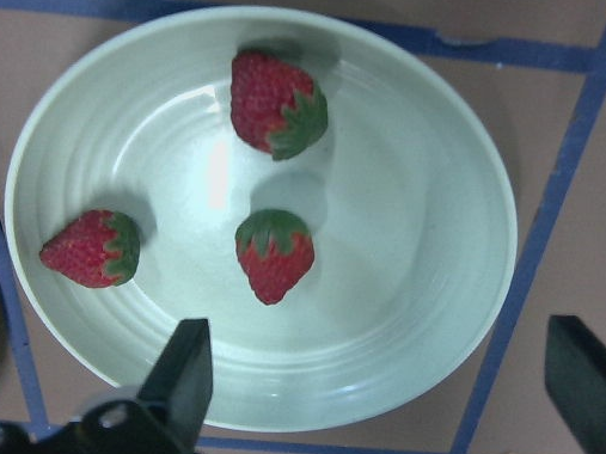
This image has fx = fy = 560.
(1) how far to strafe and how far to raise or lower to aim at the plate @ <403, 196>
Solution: Go 1.3 cm to the right and 2.3 cm up.
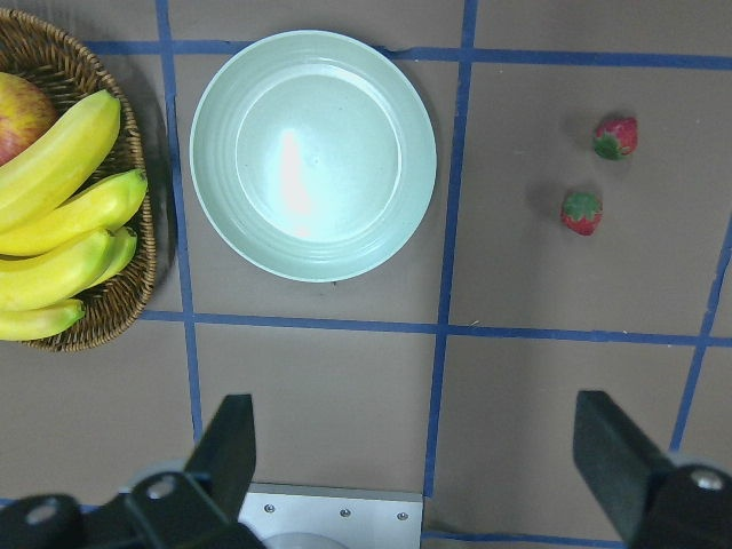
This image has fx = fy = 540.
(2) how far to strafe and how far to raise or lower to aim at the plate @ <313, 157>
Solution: Go 6.9 cm to the left and 7.4 cm up.
